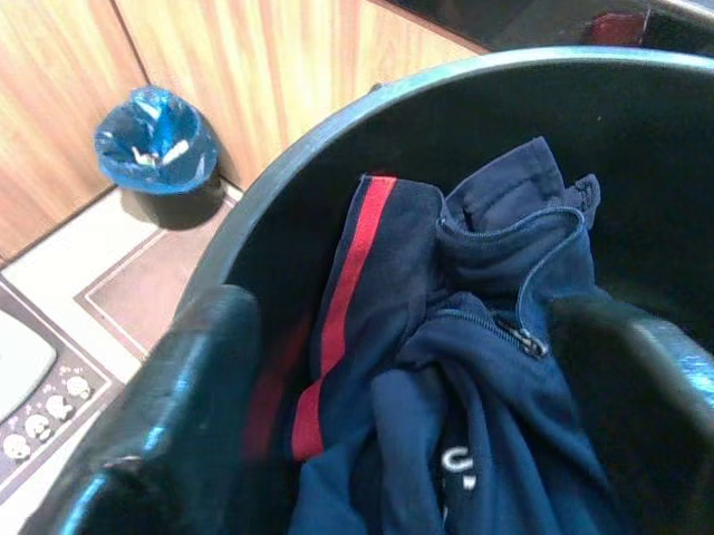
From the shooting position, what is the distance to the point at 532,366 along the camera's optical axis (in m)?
0.162

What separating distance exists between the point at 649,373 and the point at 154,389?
0.240ft

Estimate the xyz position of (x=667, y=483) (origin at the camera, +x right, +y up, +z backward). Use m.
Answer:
(0.043, -0.032, -0.067)

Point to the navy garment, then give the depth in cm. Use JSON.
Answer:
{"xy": [469, 368], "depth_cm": 17.8}

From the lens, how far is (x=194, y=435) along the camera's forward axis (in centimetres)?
6.3

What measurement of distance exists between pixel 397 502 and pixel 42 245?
1232 mm

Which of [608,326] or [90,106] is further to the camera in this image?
[90,106]

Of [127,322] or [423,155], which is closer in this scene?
[423,155]

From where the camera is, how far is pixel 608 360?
0.080m

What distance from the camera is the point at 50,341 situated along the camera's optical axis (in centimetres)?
97.2

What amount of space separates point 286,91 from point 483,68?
635 millimetres

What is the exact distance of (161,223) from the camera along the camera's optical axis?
1101mm

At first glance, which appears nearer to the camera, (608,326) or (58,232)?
(608,326)

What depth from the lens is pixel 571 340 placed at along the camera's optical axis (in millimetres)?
93

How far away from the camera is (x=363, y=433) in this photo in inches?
6.84

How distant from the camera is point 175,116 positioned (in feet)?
3.194

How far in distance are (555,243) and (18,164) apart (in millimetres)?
1111

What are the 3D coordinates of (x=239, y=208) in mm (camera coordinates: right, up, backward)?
(-40, 18, -139)
